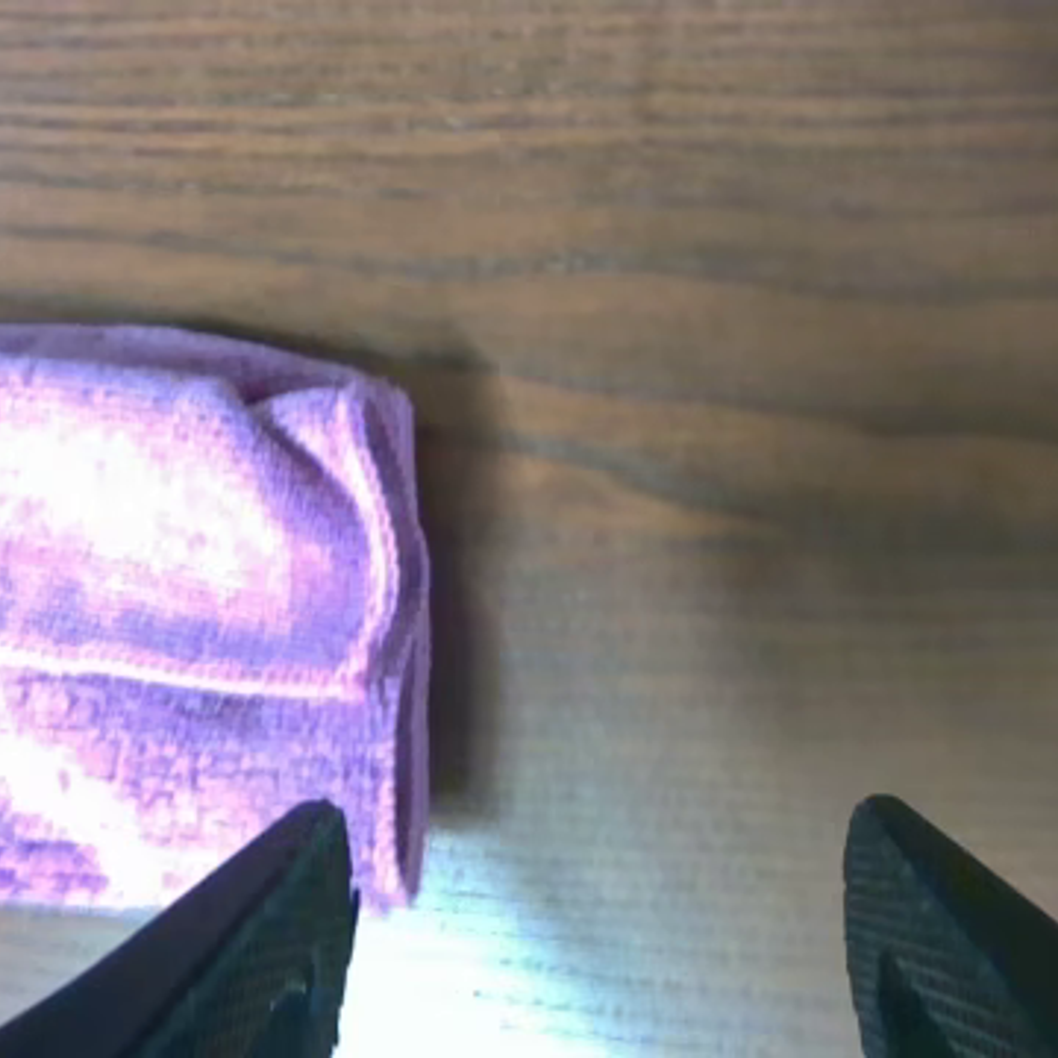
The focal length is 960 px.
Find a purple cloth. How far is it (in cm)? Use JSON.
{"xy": [42, 618], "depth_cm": 17.0}
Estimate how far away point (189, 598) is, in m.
0.169
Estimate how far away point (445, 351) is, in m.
0.191
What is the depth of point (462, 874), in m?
0.177
